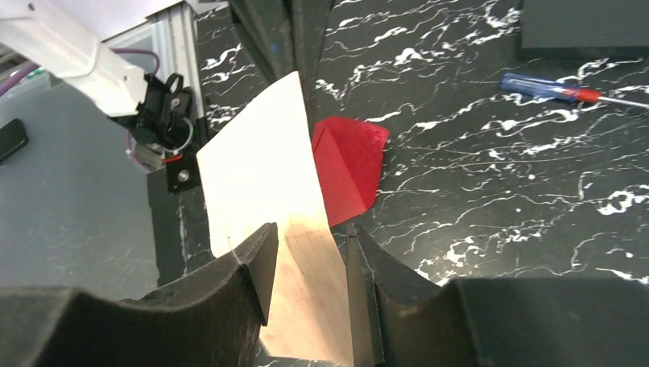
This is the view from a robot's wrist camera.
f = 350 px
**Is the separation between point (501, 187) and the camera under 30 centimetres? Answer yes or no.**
No.

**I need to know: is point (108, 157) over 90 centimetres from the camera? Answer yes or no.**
No.

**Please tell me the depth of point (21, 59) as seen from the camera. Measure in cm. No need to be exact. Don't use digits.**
Eighty-one centimetres.

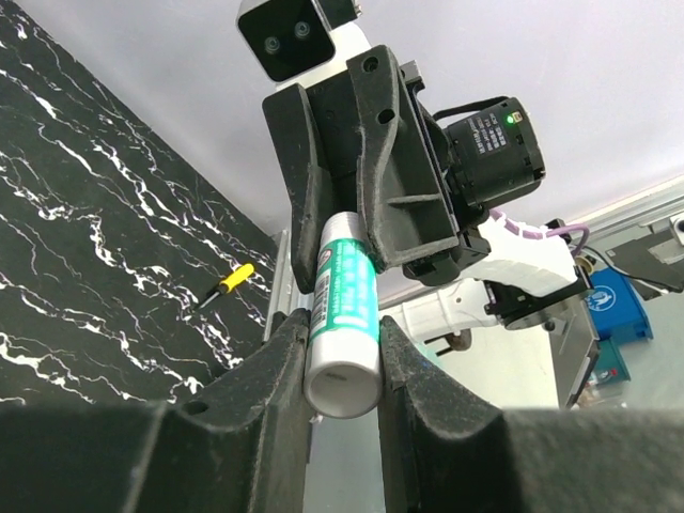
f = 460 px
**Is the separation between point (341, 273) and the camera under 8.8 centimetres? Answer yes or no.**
No.

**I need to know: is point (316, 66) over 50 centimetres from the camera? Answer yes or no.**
No.

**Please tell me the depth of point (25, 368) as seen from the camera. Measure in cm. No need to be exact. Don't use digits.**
Forty-two centimetres.

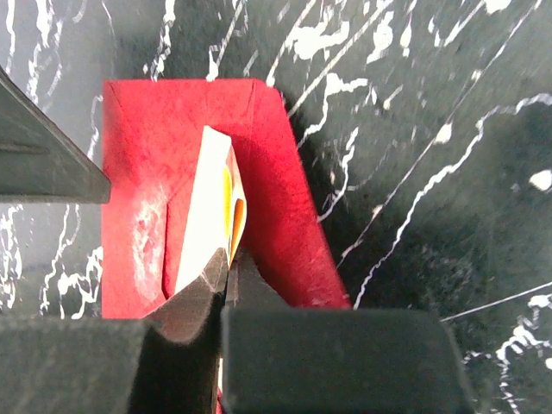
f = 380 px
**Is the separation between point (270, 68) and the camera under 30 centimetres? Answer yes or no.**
Yes.

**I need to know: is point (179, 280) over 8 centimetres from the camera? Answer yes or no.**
Yes.

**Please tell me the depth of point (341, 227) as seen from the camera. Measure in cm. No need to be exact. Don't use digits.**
Thirteen centimetres.

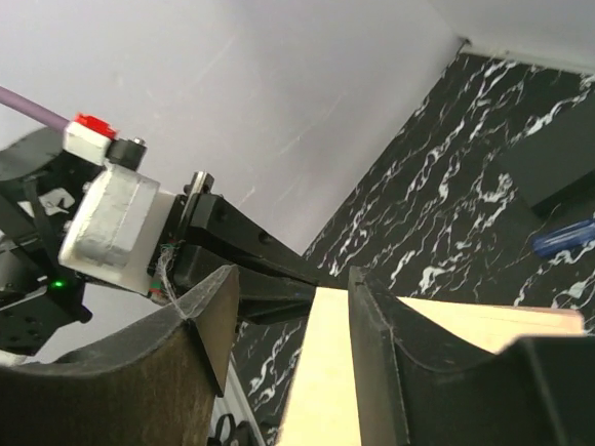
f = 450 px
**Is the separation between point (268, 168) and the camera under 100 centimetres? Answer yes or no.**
Yes.

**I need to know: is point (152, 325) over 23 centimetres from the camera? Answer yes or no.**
No.

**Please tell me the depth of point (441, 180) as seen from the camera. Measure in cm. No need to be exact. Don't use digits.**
Sixty-seven centimetres.

